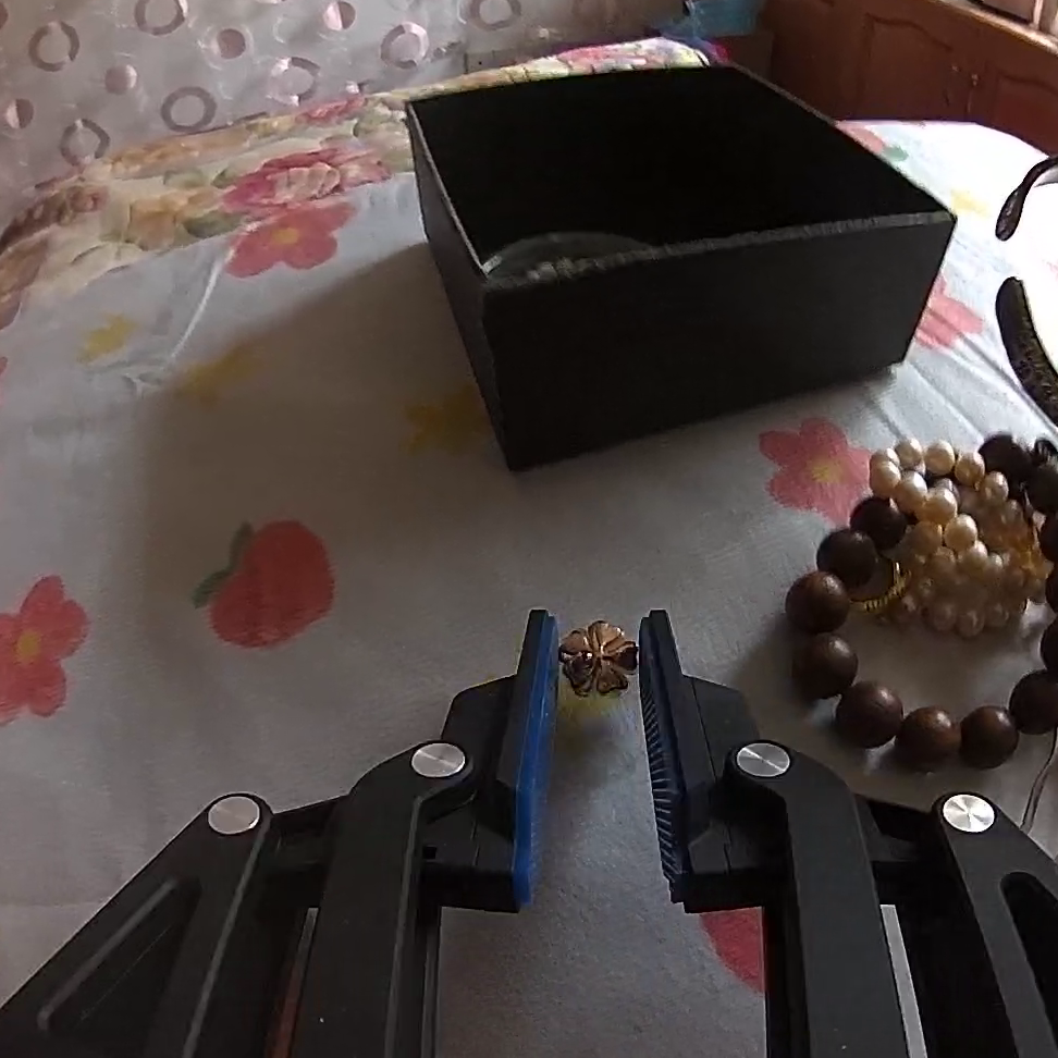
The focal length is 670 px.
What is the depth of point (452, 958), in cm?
9.5
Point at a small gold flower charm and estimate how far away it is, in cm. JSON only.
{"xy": [599, 656], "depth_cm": 12.5}
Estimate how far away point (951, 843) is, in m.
0.060
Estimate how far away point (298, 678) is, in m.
0.130
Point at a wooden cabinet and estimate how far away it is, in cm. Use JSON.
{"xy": [983, 52], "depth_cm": 105.5}
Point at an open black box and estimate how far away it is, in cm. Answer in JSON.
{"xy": [711, 314], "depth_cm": 14.8}
